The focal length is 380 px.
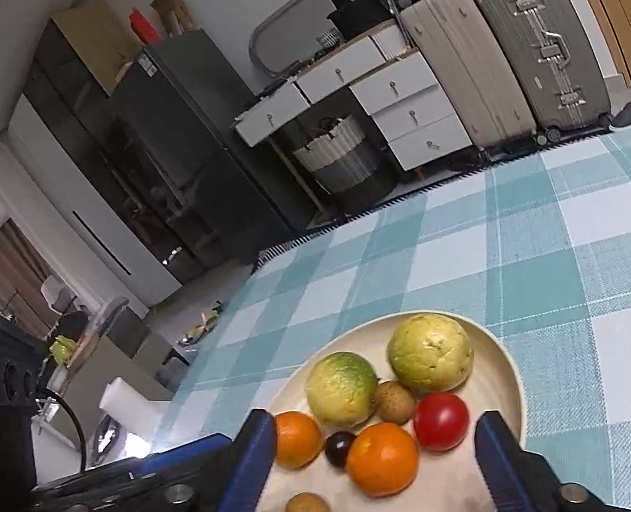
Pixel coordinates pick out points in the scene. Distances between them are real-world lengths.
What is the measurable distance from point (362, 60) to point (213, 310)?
5.487 feet

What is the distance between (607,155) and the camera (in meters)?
0.335

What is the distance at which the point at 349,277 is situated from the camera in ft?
1.517

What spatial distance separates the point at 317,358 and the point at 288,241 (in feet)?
7.044

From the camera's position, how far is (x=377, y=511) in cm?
19.3

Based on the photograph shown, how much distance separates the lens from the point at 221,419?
0.396 meters

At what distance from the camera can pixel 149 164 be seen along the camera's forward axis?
8.785 ft

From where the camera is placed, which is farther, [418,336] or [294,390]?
[294,390]

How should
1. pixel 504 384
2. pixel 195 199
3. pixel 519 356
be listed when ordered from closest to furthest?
pixel 504 384 < pixel 519 356 < pixel 195 199

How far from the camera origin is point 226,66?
2299 millimetres

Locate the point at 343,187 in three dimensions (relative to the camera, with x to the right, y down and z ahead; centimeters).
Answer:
(14.8, -38.7, 211.1)

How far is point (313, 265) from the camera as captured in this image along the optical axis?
0.560 meters

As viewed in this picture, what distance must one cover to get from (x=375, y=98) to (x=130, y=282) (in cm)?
299.4

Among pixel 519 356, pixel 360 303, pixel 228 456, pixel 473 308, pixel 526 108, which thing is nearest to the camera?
pixel 228 456

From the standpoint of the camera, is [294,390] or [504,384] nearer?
[504,384]

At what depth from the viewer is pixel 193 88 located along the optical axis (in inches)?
82.24

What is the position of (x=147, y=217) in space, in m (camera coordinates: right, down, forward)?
(-1.462, -0.384, 3.070)

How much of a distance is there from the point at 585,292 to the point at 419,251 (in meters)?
0.205

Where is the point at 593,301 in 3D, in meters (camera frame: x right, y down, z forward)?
(0.192, 0.024, 0.211)

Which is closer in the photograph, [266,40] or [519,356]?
[519,356]

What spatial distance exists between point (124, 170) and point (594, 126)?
320.4 cm

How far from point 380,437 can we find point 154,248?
3424 millimetres

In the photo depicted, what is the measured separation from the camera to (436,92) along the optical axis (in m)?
1.685
